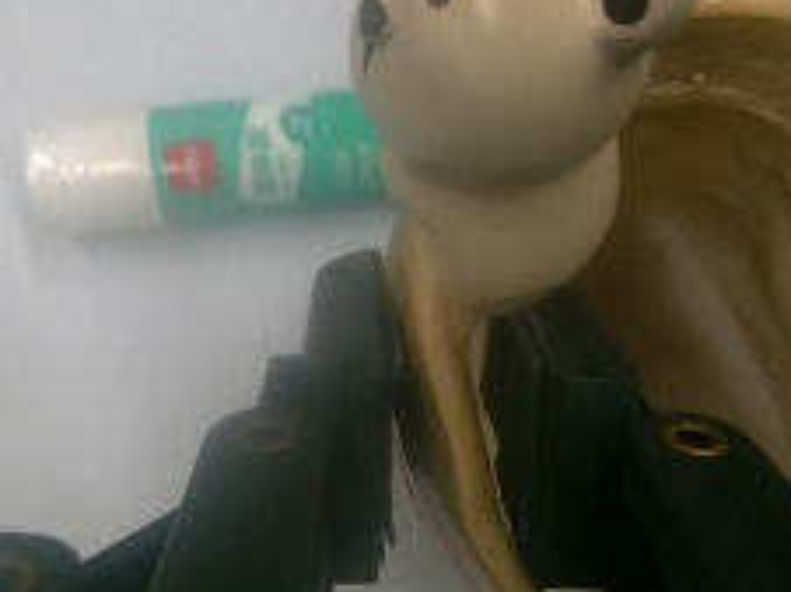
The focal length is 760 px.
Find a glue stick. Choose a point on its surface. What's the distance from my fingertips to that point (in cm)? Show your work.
Where the fingertips would meet: at (436, 342), depth ≈ 11.2 cm
Glue stick: at (215, 162), depth ≈ 15.6 cm
Ahead = object depth − fingertip depth = 15.6 − 11.2 = 4.4 cm
Right of the fingertips ≈ -4.2 cm
Down from the fingertips ≈ -3.4 cm
Total distance = √(ahead² + right² + down²) = √(4.4² + (-4.2)² + (-3.4)²) = 7.0 cm
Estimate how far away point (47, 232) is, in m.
0.174
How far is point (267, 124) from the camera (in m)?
0.157
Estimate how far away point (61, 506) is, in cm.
15.4
